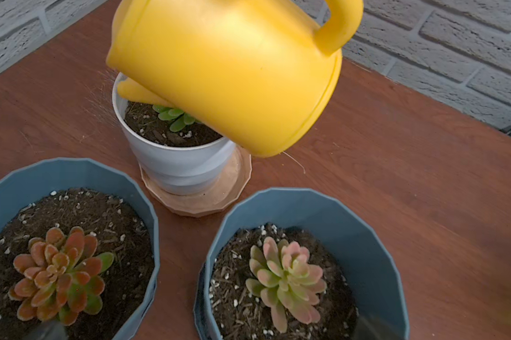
### Tell me if the small white pot at (179, 161) is further right than the fingers. (Y/N)
N

### Is the yellow watering can at (227, 63) still farther away than 5 centimetres along the line the tool tip is pointing? (Y/N)
Y

### What is the fingertip distance to the peach saucer at (209, 200) (centimeters)? Number only.
27.3

### What is the two-direction offset between the gripper axis and the yellow watering can at (227, 63) (centimeters)? Number only. Use signs: + is right and down.
+0.8, -5.5

### Project the fingertip-to-small white pot at (179, 161) vector onto the approach axis: how long is it (centimeters)? Number only.
18.4

